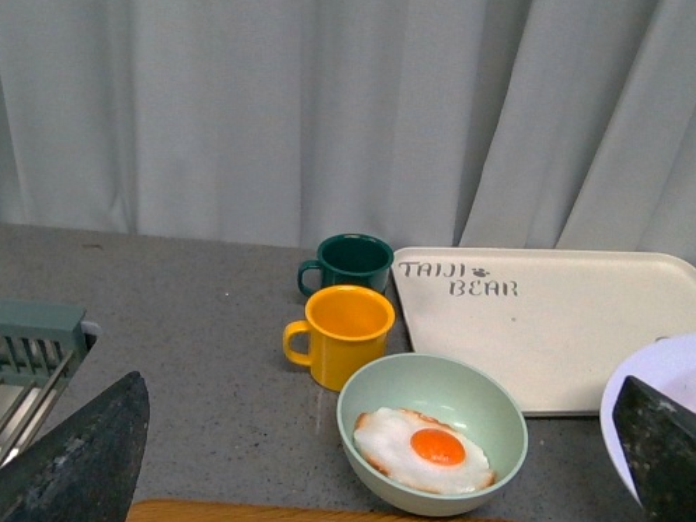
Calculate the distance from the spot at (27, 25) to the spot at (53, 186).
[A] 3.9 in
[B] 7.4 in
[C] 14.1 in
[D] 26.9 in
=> [B] 7.4 in
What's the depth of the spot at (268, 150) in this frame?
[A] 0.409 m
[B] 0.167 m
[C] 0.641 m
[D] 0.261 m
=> [C] 0.641 m
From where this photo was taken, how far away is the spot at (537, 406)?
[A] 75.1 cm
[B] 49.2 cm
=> [B] 49.2 cm
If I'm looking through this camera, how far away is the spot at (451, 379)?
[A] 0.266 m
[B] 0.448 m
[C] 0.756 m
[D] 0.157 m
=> [B] 0.448 m
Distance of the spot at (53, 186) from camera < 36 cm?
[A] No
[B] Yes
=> [A] No
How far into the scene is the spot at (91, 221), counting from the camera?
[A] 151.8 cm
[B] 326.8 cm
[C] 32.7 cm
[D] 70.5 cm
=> [D] 70.5 cm
